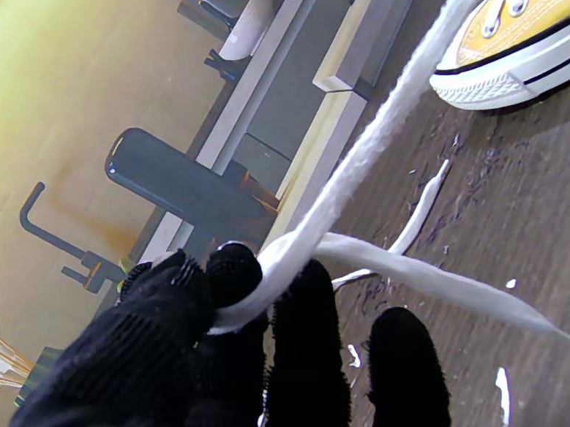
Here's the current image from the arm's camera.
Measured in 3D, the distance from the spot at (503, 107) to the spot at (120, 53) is 0.503 meters.
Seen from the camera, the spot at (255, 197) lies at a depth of 0.581 meters.
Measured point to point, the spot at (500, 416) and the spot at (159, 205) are 0.478 meters apart.
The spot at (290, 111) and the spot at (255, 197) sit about 0.147 meters from each other.
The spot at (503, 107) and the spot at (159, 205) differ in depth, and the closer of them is the spot at (503, 107).
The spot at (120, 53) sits 0.567 meters from the camera.
